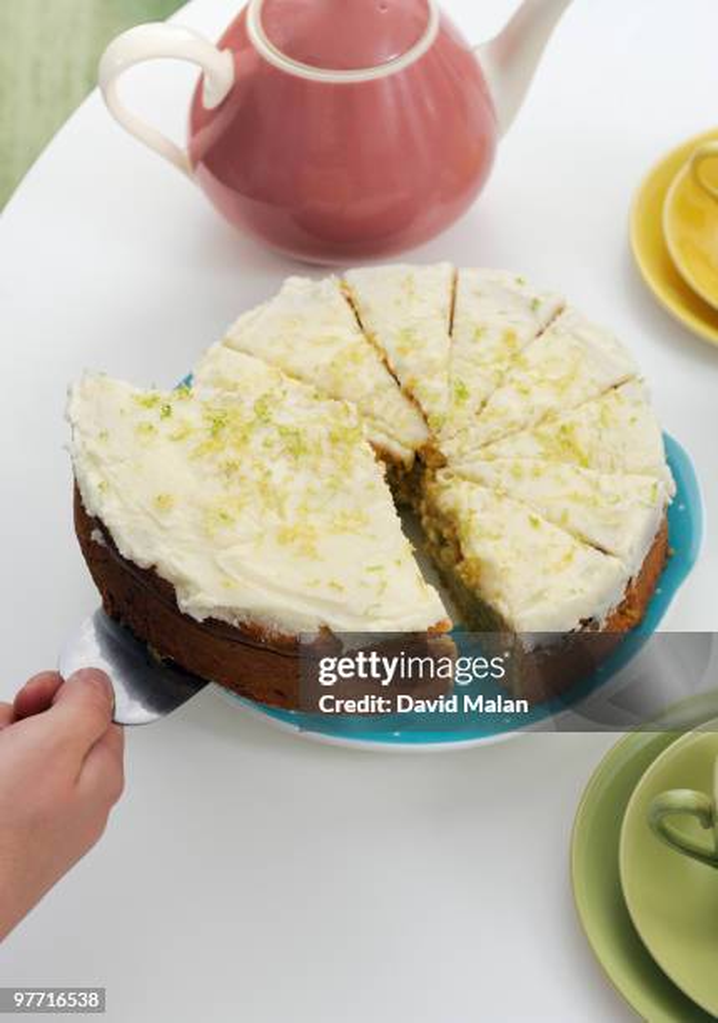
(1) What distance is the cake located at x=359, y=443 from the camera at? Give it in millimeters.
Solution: It's about 956 mm away.
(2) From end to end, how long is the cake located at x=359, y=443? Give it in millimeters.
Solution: around 269 mm
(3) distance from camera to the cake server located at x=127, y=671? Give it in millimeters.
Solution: Approximately 911 mm.
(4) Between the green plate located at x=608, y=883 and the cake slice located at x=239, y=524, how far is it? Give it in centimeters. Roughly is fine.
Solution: Best guess: 22 cm.
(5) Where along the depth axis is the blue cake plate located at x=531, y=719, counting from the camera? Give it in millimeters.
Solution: Estimated at 903 mm.
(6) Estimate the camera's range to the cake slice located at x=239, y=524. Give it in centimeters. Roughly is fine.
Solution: Roughly 90 cm from the viewpoint.
